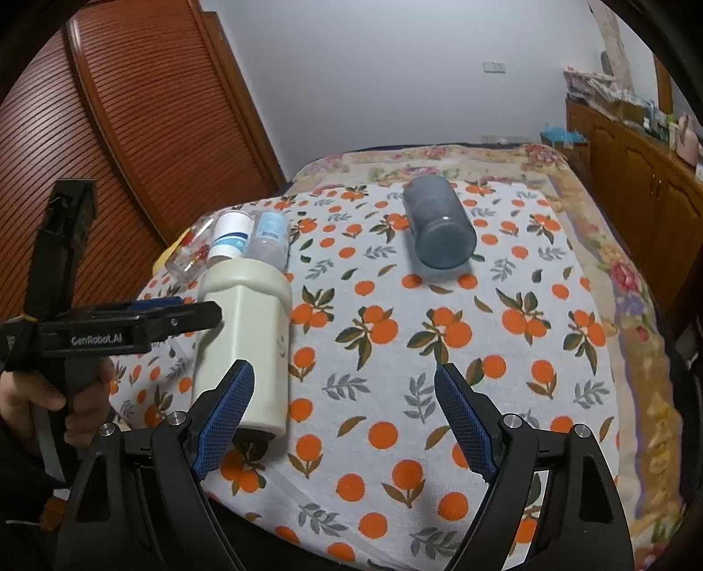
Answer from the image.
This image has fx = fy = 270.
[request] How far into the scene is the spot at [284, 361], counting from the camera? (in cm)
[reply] roughly 20.0 cm
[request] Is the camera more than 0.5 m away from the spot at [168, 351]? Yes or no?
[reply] no
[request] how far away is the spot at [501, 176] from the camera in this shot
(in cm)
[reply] roughly 87.5 cm
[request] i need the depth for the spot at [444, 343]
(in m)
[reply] roughly 0.209 m
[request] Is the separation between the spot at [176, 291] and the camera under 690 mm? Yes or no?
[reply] yes
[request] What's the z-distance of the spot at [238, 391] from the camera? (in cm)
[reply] roughly 9.8 cm
